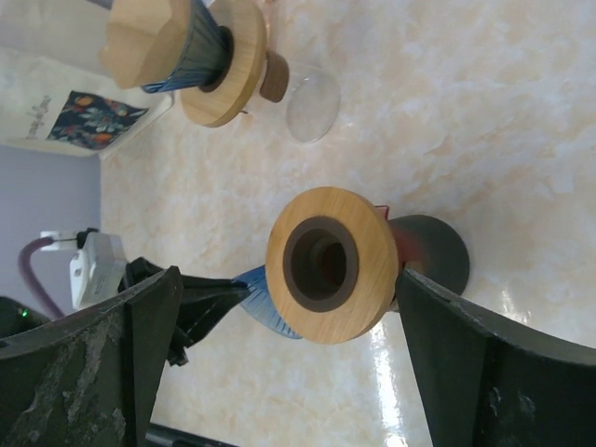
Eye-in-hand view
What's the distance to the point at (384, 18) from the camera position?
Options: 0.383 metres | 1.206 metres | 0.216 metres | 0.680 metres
0.383 metres
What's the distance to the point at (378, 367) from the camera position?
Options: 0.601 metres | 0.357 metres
0.357 metres
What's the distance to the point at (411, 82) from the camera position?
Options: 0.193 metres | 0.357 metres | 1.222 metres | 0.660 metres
0.357 metres
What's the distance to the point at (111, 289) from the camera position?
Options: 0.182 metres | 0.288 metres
0.288 metres
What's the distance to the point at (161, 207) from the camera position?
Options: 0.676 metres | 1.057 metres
0.676 metres
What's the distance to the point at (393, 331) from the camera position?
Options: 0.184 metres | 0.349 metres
0.349 metres
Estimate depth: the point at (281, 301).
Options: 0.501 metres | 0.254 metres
0.254 metres
